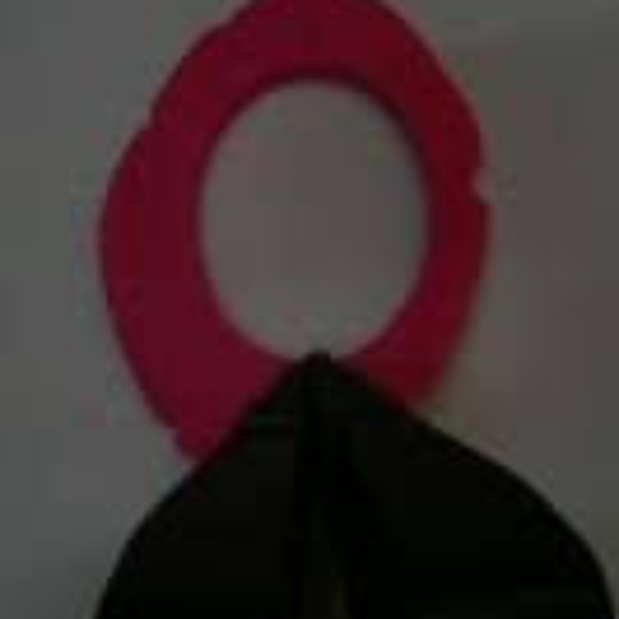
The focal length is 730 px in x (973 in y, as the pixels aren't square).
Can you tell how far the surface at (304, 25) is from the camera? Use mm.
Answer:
Approximately 160mm.
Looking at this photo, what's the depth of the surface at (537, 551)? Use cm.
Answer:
I'd estimate 7.8cm.
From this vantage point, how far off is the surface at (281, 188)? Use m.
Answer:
The camera is 0.154m from the surface at (281, 188).
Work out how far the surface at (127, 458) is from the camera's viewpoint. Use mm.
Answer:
I'd say 141mm.
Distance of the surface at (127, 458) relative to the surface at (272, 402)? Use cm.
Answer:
About 3.6cm apart.
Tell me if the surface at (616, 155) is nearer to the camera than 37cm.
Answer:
Yep.
